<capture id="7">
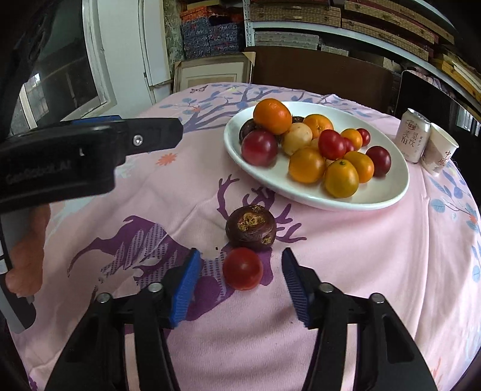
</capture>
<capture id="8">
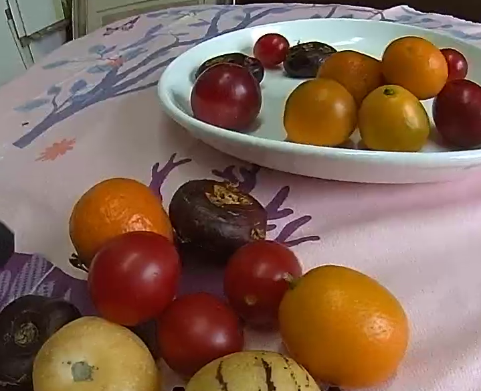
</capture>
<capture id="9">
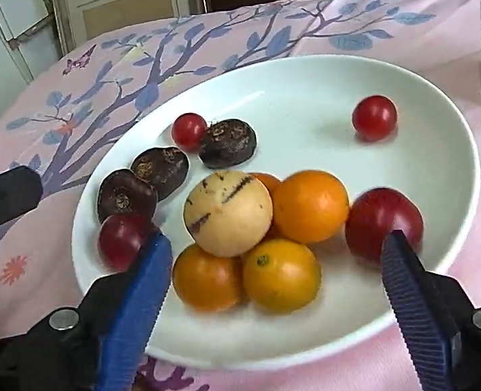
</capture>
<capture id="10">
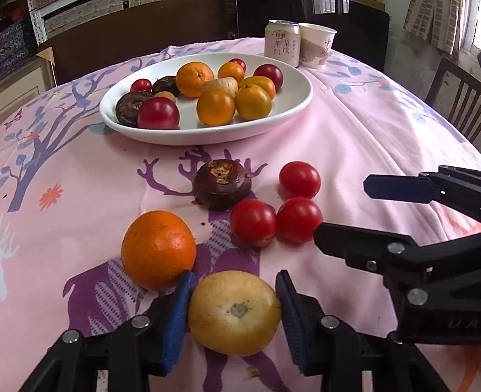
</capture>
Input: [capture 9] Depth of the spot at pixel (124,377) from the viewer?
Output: The spot at pixel (124,377) is at a depth of 8.3 cm.
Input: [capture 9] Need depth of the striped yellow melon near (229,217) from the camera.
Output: Seen from the camera, the striped yellow melon near (229,217) lies at a depth of 17.6 cm.
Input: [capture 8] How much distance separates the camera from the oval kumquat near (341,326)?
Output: Along the camera's viewing axis, the oval kumquat near (341,326) is 10.5 cm out.
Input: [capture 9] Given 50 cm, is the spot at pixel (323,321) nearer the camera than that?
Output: Yes.
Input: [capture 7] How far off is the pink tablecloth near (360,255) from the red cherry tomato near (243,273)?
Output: Taking depth into account, the red cherry tomato near (243,273) and the pink tablecloth near (360,255) are 10.7 cm apart.
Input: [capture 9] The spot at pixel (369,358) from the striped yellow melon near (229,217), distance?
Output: Measured in 3D, the distance from the spot at pixel (369,358) to the striped yellow melon near (229,217) is 9.3 cm.
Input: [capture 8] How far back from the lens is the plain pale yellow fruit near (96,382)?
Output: The photo places the plain pale yellow fruit near (96,382) at a depth of 10.1 cm.
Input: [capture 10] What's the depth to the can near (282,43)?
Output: Looking through the camera, the can near (282,43) is about 34.5 cm away.
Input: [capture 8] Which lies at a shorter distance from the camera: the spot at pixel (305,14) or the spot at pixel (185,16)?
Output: The spot at pixel (305,14) and the spot at pixel (185,16) differ in depth, and the closer of them is the spot at pixel (305,14).
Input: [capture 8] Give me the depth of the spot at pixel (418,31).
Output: The estimated depth of the spot at pixel (418,31) from the camera is 32.6 cm.
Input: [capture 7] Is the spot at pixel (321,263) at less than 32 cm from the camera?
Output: Yes.
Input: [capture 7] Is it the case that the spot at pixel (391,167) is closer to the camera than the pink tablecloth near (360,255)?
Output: No.
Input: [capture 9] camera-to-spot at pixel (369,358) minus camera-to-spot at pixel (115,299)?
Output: The spot at pixel (369,358) is farther from the camera than the spot at pixel (115,299) by 8.7 cm.
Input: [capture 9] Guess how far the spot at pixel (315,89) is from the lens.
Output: The camera depth at the spot at pixel (315,89) is 31.4 cm.
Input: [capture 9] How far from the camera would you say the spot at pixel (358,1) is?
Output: The distance between the lens and the spot at pixel (358,1) is 44.1 cm.
